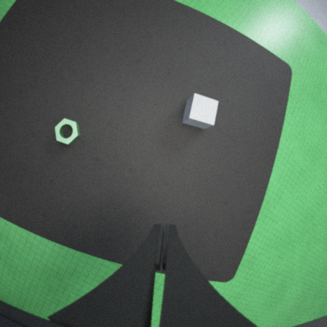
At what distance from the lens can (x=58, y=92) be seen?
0.729ft

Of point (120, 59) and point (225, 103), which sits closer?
point (120, 59)

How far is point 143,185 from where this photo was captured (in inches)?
9.55

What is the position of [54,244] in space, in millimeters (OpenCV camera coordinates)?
(-138, 101, 223)

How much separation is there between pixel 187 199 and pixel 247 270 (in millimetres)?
156

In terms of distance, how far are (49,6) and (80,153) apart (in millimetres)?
231

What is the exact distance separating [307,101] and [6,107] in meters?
0.466

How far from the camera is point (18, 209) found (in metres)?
0.213

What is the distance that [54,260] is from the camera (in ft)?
0.729

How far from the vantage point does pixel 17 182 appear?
0.214 m

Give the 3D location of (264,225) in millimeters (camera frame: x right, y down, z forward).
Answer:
(149, 94, 276)

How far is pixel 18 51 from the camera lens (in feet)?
0.683

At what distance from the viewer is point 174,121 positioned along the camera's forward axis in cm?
24.9

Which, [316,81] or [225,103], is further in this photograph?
[316,81]

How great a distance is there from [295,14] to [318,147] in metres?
0.289

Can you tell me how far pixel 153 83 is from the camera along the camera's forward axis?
243mm

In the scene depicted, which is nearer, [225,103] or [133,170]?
[133,170]
